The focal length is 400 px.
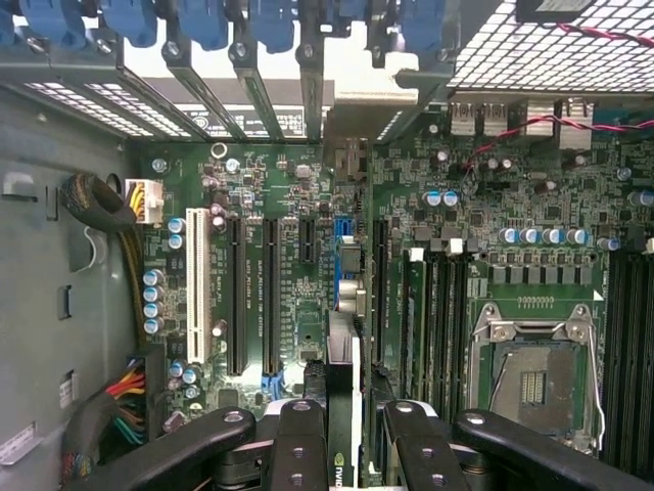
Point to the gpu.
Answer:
(345,348)

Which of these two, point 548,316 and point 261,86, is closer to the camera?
point 261,86

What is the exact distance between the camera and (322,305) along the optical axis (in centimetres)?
23.6

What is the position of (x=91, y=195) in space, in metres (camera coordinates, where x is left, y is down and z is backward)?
(0.100, -0.023, -0.170)

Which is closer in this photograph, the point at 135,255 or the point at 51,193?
the point at 51,193

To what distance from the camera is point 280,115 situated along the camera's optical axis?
178 millimetres

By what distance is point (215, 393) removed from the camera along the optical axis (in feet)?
0.778

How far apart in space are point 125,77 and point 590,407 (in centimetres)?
29.4

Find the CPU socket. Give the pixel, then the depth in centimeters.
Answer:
[531,380], 24.0 centimeters

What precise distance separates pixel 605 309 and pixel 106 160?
29.5 centimetres

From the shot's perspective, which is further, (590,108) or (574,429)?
(574,429)

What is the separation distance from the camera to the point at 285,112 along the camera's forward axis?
0.175m

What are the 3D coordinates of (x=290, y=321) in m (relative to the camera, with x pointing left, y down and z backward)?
(0.021, 0.042, -0.236)

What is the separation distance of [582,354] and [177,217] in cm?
25.4

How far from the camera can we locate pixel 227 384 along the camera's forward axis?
0.237 m

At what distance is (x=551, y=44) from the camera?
0.146 m

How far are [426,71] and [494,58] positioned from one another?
0.055 m

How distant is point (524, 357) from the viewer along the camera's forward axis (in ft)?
0.783

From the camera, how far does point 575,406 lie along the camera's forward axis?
0.792 ft
